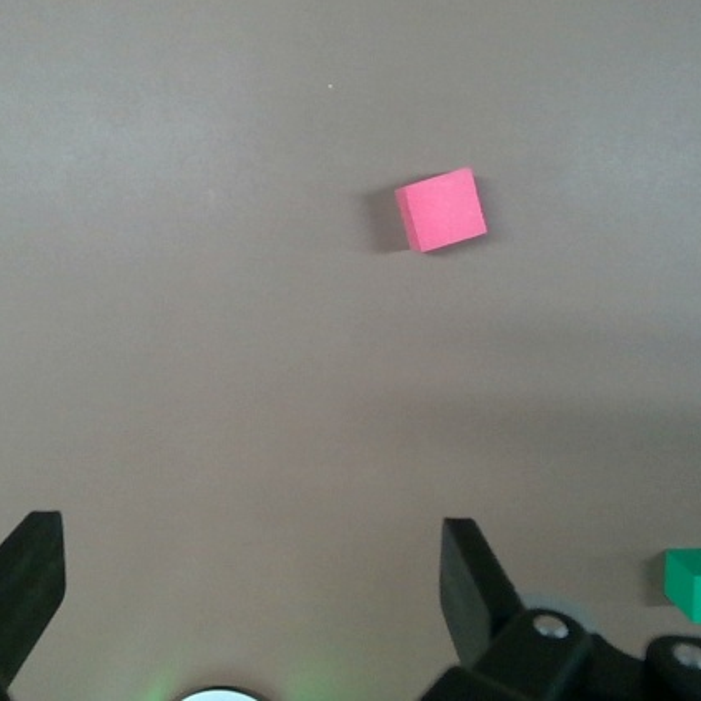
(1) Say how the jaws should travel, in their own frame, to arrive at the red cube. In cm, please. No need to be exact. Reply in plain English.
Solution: 14 cm right, 11 cm up and 40 cm forward in the hand's frame.
